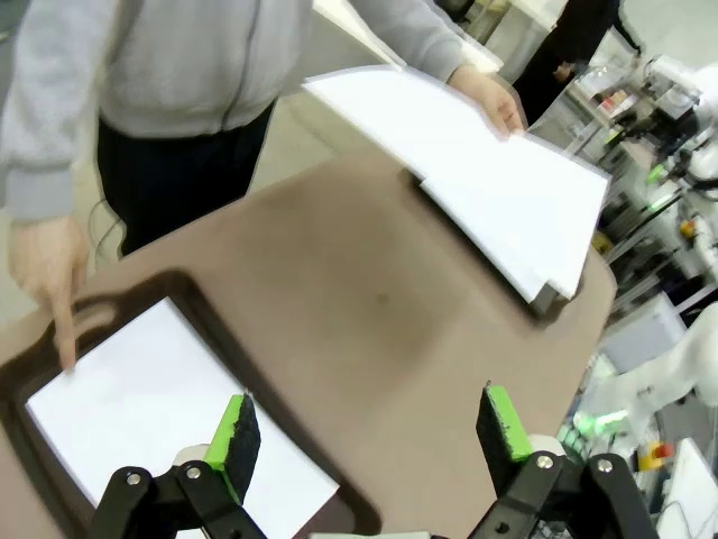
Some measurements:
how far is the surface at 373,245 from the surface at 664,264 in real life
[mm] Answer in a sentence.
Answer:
Going straight from the surface at 664,264 to the surface at 373,245 covers 2218 mm.
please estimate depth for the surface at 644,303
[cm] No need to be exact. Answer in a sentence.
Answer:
The surface at 644,303 appears at a camera distance of 200 cm.
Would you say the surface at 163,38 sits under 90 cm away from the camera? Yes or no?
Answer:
Yes.
